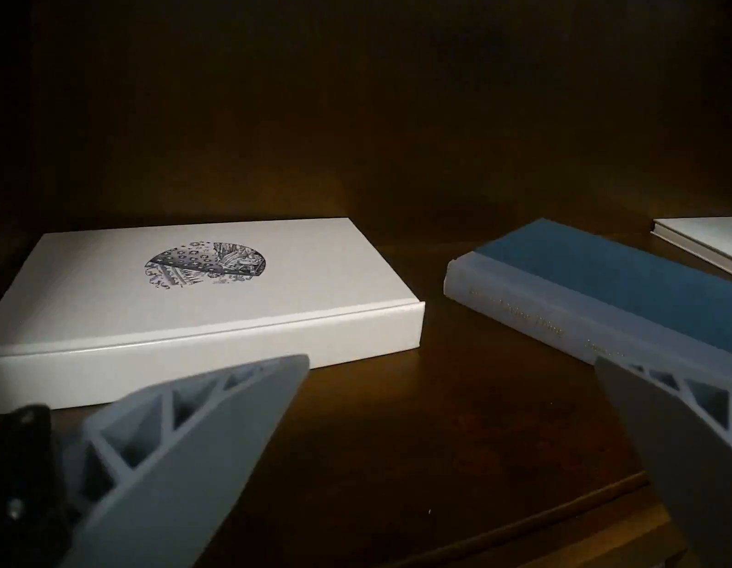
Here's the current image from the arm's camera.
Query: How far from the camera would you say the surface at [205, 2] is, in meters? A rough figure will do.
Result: I'd estimate 0.30 meters.
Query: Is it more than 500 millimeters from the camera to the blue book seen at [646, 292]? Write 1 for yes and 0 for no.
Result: 0
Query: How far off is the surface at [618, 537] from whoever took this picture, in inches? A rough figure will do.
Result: Its depth is about 7 inches.
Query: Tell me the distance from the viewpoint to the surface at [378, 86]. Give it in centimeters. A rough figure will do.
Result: I'd say 35 centimeters.
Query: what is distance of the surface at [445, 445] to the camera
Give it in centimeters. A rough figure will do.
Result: Looks like 22 centimeters.
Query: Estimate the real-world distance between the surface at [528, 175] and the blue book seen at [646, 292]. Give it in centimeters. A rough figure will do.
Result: ~18 centimeters
